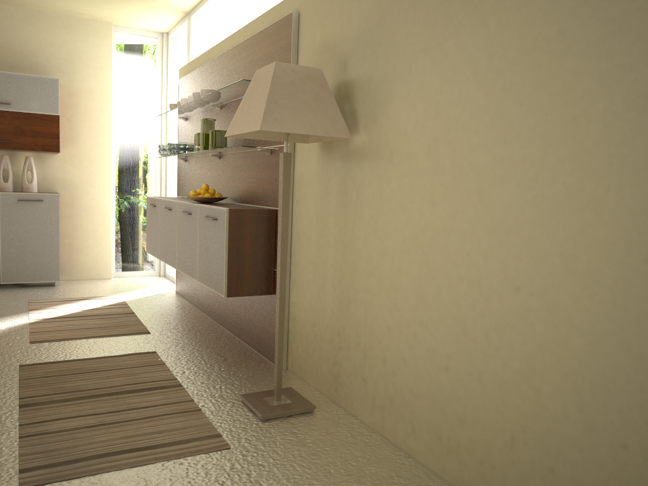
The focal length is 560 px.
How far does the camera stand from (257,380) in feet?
11.3

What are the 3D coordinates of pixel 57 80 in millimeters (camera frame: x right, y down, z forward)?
(-2833, -1724, 5960)

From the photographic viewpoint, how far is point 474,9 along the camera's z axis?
2141 millimetres

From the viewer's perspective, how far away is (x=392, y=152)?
262cm

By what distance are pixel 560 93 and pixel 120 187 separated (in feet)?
19.6

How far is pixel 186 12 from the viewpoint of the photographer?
5977 mm

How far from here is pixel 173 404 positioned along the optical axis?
9.85 ft

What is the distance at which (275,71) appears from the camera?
2.69 meters

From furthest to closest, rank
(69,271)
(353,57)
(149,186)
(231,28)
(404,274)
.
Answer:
(149,186), (69,271), (231,28), (353,57), (404,274)

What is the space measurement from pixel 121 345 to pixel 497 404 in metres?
2.90

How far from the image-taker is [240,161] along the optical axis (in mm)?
4264

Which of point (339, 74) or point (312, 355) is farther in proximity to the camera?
point (312, 355)

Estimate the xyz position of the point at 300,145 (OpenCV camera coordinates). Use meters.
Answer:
(-0.15, -0.60, 3.46)

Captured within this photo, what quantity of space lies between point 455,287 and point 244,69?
267cm

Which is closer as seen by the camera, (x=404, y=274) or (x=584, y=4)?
(x=584, y=4)

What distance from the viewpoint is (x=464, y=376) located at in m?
2.21

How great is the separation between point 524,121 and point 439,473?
1.46m

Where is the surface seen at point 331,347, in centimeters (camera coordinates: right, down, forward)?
(4, 58, 314)

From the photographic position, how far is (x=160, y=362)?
12.1ft

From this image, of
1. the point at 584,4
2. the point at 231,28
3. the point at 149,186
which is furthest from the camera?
the point at 149,186

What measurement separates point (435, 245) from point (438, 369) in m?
0.52

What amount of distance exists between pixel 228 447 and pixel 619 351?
5.54ft

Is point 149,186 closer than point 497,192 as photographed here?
No
